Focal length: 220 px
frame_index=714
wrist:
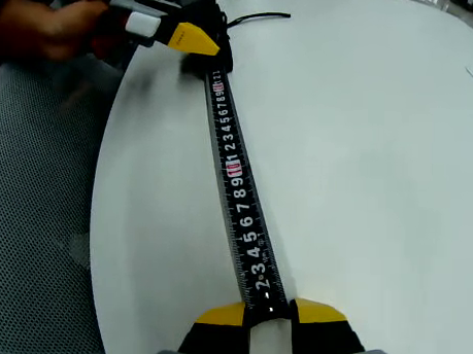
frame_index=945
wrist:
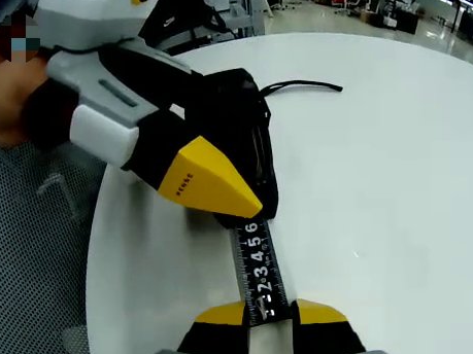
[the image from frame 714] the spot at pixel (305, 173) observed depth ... 6.2 inches
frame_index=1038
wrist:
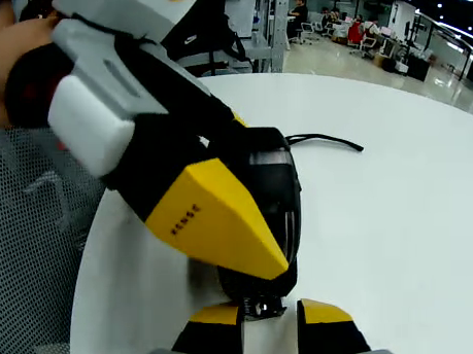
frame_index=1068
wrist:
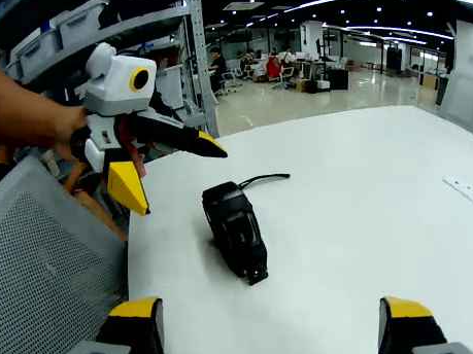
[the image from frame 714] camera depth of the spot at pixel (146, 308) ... 5.3 inches
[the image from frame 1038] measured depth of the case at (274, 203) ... 3.6 inches
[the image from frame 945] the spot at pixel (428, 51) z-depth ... 14.1 inches
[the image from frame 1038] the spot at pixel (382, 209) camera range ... 6.7 inches
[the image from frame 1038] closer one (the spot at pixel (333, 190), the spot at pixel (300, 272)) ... the spot at pixel (300, 272)
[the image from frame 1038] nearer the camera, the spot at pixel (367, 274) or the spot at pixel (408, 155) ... the spot at pixel (367, 274)
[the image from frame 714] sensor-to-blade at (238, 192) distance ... 5.6 inches
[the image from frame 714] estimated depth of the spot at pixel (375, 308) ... 4.0 inches
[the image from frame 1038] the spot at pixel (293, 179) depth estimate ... 3.7 inches
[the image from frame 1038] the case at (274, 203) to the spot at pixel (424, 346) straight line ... 6.5 inches
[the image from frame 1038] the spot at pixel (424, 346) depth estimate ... 3.0 inches
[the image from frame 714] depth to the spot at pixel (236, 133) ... 6.8 inches
